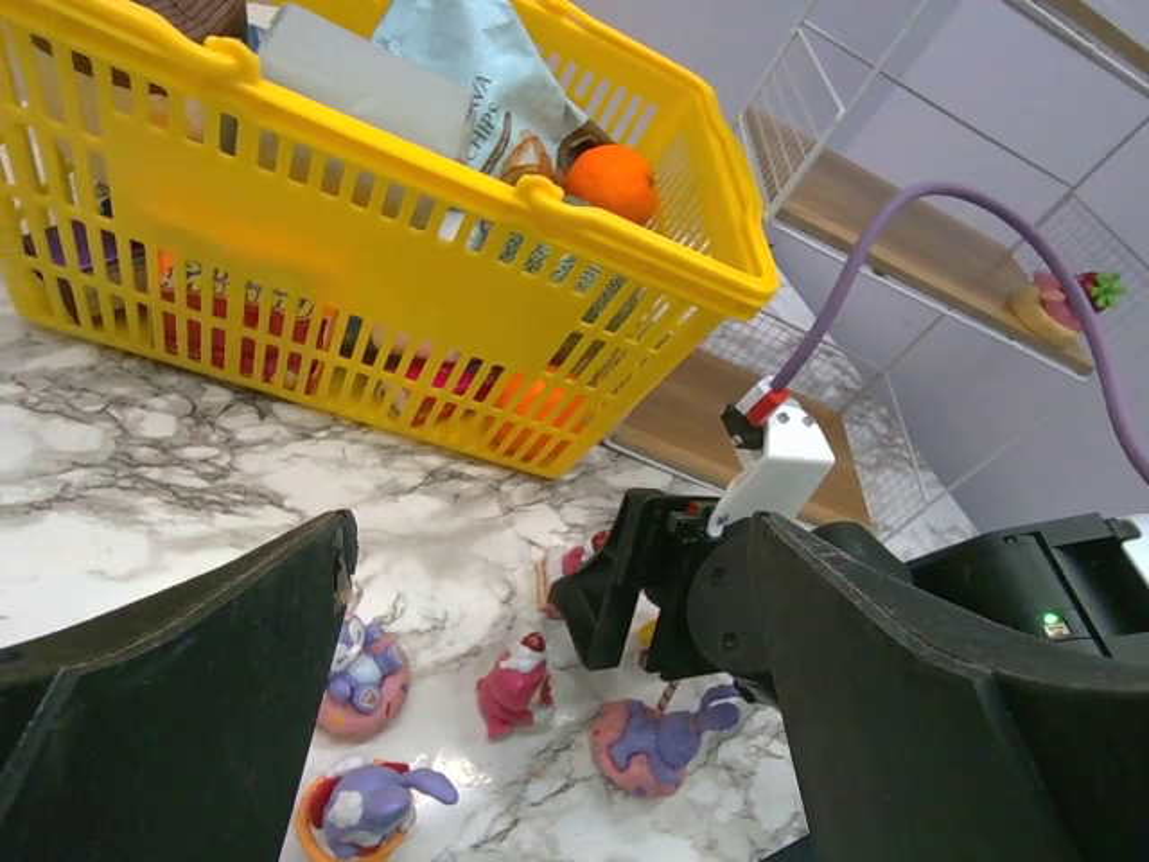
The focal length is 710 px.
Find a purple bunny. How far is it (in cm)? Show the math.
Location: (368, 809)
Edges: (359, 759), (399, 831)
Span in the image = √((399 - 359)² + (831 - 759)²) = 82 px
True span ≈ 3.5 cm
Depth = focal length · true span / span in the image = 710 · 3.5 / 82 = 30.3 cm
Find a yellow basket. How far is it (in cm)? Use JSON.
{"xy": [408, 295], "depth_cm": 40.8}
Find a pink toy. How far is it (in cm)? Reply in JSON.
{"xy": [516, 699], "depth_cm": 38.7}
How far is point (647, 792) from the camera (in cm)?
41.2
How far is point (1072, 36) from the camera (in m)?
0.420
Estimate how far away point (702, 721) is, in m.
0.402
